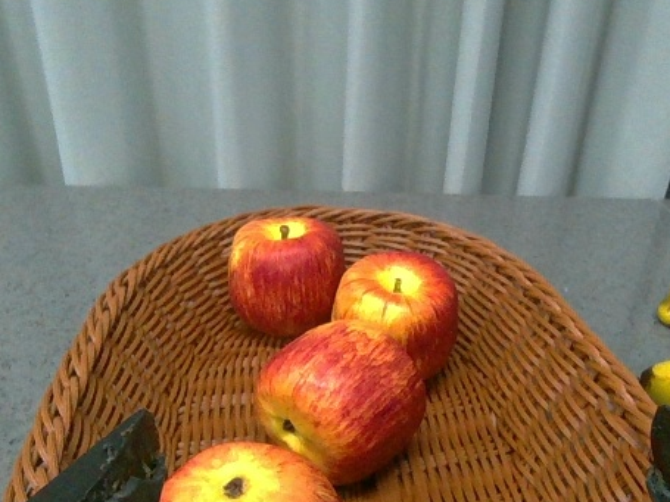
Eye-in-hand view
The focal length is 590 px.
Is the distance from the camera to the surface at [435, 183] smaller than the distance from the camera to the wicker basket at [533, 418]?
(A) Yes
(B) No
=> B
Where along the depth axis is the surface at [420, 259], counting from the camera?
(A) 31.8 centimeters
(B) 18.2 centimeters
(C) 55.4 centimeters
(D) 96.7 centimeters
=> A
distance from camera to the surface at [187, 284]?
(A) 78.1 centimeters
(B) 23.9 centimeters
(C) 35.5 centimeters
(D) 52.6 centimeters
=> C
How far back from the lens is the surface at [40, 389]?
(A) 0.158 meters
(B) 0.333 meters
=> B
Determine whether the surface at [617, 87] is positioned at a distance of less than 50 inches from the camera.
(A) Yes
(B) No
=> A
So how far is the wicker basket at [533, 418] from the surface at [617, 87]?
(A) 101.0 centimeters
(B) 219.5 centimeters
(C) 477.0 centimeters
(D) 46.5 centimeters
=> D
